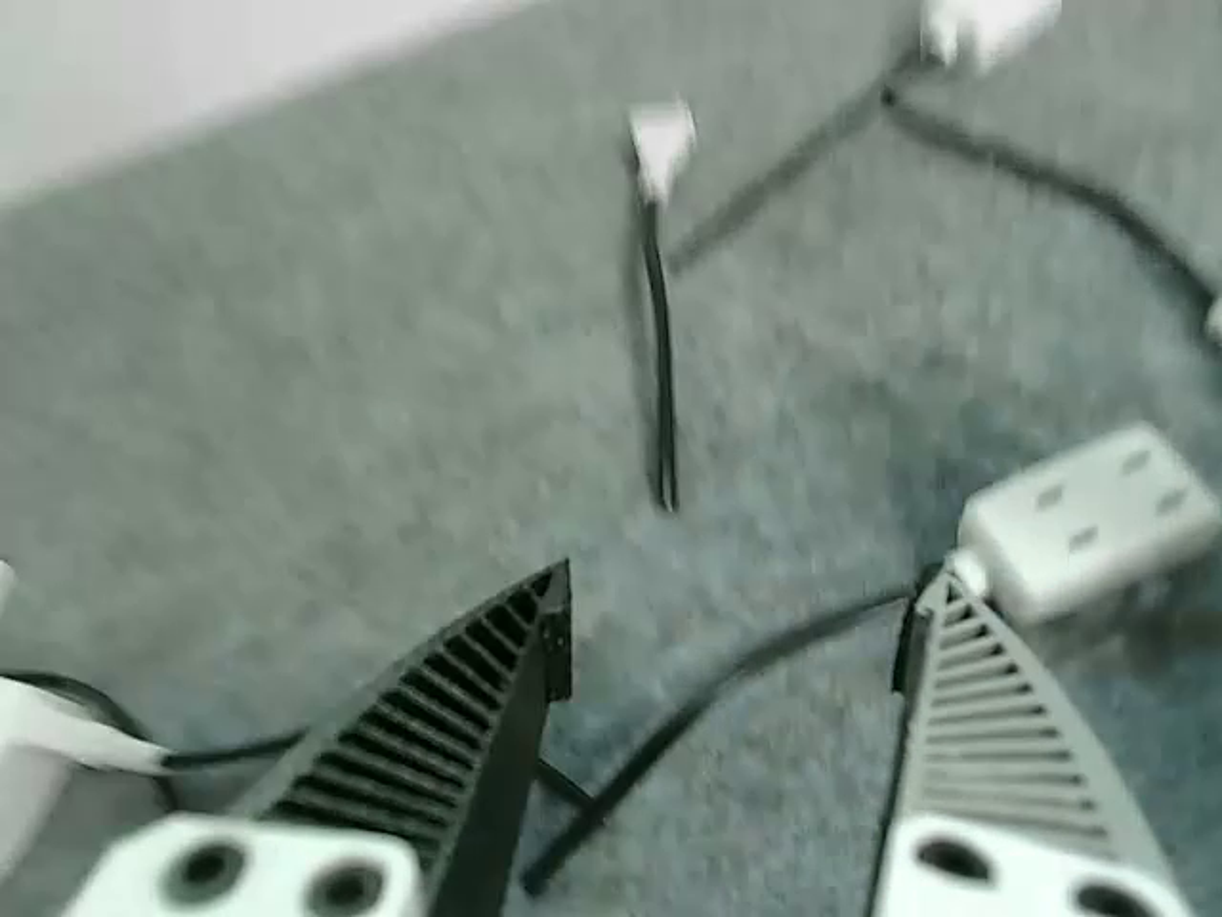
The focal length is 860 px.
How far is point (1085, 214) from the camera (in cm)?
26.4
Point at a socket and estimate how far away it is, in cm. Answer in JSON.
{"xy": [1096, 522], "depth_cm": 19.3}
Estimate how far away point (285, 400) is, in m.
0.303
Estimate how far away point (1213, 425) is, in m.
0.218
